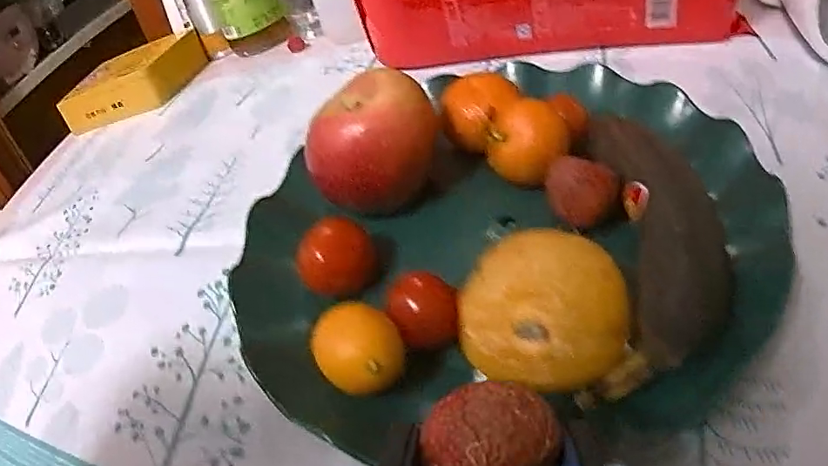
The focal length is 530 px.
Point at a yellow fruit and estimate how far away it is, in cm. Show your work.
Location: (541, 305)
Opposite edges: (459, 310), (629, 310)
Size in pixels = 629 − 459 = 170 px
True size ≈ 5.1 cm
Depth = focal length × true size ÷ size in pixels = 530 × 5.1 ÷ 170 = 15.9 cm
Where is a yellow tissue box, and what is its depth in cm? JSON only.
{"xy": [145, 77], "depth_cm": 41.8}
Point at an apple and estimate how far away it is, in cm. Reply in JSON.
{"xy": [373, 136], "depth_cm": 22.2}
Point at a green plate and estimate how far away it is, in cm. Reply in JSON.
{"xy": [469, 206], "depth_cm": 24.6}
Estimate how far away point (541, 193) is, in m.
0.243
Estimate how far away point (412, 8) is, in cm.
32.2
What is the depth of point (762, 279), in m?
0.176
